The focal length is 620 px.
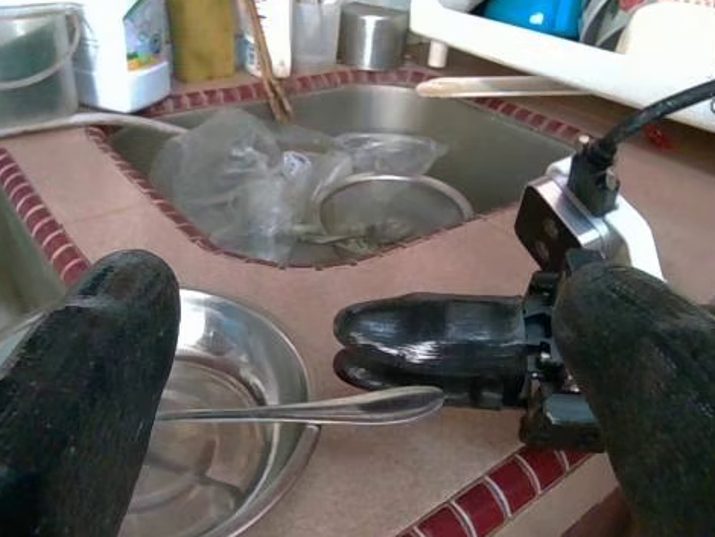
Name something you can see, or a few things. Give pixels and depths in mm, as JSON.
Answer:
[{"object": "white dish rack", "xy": [651, 85], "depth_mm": 558}]

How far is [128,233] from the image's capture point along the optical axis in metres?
0.38

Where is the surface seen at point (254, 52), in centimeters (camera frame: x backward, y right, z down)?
(-66.7, -11.4, -24.0)

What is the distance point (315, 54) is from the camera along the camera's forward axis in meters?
0.71

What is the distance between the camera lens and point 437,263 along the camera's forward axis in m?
0.38

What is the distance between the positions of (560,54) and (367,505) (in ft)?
1.72

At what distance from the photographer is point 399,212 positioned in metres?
0.71

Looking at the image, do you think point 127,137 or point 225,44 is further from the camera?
point 225,44

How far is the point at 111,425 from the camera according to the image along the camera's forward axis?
72 mm

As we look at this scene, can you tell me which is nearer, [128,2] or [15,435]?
[15,435]

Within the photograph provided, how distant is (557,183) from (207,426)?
0.589ft

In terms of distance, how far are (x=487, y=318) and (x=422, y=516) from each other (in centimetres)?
7.7

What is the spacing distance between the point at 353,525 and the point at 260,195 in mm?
453

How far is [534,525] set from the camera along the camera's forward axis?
0.26 m

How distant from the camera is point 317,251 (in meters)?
0.62

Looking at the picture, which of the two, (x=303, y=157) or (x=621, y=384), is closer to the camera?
(x=621, y=384)

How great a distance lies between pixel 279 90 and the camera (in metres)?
0.67

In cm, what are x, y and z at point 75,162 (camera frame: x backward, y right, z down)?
(-46.0, -21.8, -8.3)
